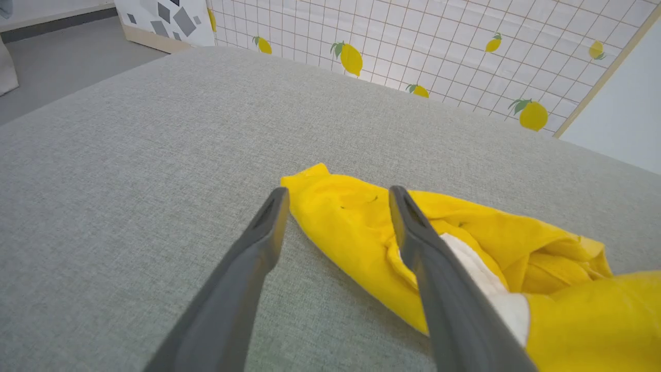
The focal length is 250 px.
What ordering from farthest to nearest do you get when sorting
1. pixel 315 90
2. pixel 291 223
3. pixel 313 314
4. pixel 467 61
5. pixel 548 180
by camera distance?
1. pixel 467 61
2. pixel 315 90
3. pixel 548 180
4. pixel 291 223
5. pixel 313 314

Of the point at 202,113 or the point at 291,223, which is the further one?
the point at 202,113

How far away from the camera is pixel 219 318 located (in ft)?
0.187

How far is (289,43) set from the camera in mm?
871

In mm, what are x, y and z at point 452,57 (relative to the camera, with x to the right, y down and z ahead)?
(351, -342, 719)

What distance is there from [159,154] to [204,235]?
3.50 inches

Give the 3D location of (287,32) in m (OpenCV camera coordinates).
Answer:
(-0.144, -0.486, 0.848)

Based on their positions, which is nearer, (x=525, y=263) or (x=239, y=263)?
(x=239, y=263)

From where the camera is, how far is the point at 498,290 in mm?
122

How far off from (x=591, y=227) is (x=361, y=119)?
217 millimetres

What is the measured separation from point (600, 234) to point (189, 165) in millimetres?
327

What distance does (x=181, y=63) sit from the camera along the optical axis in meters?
0.326

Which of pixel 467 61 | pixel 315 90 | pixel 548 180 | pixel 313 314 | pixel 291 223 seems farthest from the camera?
pixel 467 61

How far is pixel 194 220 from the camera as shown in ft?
0.516

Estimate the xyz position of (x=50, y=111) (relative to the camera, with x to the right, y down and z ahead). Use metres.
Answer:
(-0.269, -0.062, 0.229)

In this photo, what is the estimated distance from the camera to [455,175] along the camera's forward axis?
0.714 feet

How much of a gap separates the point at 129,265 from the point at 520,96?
92.0 cm

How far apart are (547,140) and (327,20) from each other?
0.708 m

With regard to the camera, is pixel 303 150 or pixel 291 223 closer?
pixel 291 223

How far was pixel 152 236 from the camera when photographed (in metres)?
0.147

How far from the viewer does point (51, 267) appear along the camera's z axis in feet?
0.423

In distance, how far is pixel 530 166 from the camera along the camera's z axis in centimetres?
24.6
